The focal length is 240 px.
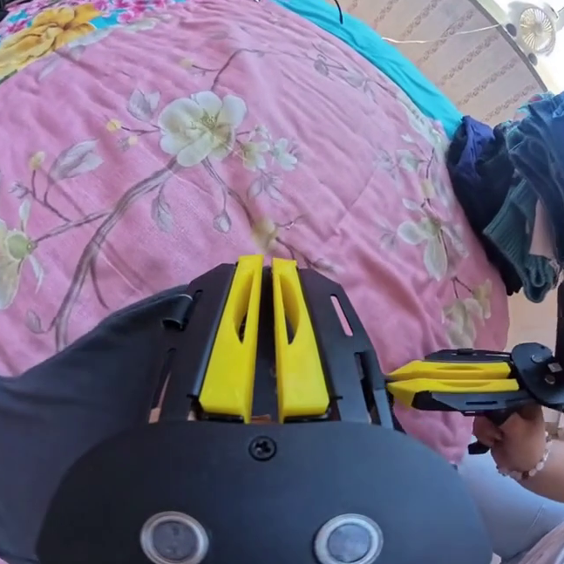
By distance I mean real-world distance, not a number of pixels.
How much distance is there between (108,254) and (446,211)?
43.1 cm

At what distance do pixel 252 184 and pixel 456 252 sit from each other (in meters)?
0.31

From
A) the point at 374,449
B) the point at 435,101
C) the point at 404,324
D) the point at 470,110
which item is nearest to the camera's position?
the point at 374,449

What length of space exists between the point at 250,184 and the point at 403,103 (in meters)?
0.39

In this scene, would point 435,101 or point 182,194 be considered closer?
point 182,194

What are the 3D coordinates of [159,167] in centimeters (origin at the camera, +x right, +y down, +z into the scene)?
(-10.3, -9.4, 17.5)

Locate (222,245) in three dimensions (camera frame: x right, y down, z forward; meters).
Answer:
(-0.048, -0.029, 0.191)

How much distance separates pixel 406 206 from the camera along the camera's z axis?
285 mm

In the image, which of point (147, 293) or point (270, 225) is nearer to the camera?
point (147, 293)

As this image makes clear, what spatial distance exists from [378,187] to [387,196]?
16mm

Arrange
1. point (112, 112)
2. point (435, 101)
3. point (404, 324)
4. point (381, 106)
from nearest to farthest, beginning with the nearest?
point (112, 112) → point (404, 324) → point (381, 106) → point (435, 101)

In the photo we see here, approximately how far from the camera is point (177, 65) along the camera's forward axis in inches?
7.67

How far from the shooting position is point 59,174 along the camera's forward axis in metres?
0.14

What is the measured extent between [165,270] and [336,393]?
15.1 centimetres

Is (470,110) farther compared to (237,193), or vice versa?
(470,110)

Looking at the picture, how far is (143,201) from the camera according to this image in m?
0.17

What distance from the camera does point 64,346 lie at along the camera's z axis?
132 millimetres

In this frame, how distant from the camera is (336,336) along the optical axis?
0.08 metres

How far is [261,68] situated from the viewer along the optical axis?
0.774 feet

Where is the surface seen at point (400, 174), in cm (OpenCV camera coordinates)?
(16.6, -14.4, 29.5)

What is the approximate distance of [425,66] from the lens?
0.71 metres

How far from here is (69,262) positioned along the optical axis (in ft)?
0.46

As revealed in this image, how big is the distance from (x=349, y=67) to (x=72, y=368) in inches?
21.61
